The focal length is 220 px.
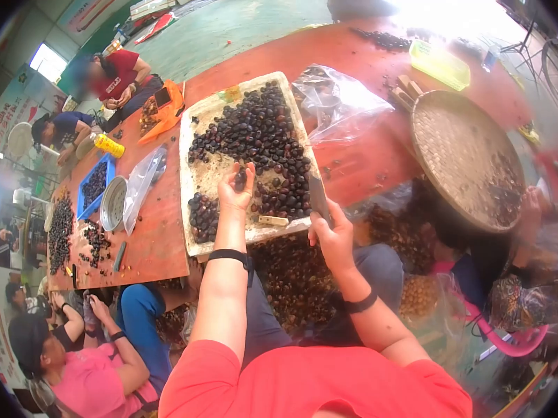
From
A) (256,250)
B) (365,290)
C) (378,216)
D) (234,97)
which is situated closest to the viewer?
(365,290)

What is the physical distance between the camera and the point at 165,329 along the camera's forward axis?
42.28 inches

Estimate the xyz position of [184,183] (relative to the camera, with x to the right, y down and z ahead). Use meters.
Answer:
(-0.327, -0.090, 0.686)

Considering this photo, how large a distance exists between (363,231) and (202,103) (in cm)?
88.4

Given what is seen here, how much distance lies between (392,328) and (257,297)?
331 mm

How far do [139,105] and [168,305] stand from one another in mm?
1499

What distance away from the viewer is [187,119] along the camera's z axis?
0.769 metres

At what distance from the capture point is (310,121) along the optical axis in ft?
2.164

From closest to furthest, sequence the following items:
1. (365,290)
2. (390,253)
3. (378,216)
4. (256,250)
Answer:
(365,290) < (390,253) < (378,216) < (256,250)

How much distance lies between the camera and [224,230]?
456 millimetres

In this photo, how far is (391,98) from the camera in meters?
0.598

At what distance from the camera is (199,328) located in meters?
0.275

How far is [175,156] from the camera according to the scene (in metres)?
0.745

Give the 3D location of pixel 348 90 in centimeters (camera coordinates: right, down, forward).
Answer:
(19.7, -34.1, 52.4)

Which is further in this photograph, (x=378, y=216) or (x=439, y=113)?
(x=378, y=216)

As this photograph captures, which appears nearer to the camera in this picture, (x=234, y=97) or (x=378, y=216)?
(x=234, y=97)

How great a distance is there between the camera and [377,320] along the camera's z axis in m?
0.336

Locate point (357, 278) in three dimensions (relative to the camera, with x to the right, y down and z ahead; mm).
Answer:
(139, 124, 351)

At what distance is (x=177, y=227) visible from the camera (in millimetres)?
656

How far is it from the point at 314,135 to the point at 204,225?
0.422 metres

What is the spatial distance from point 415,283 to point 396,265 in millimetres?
474

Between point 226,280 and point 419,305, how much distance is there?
792mm
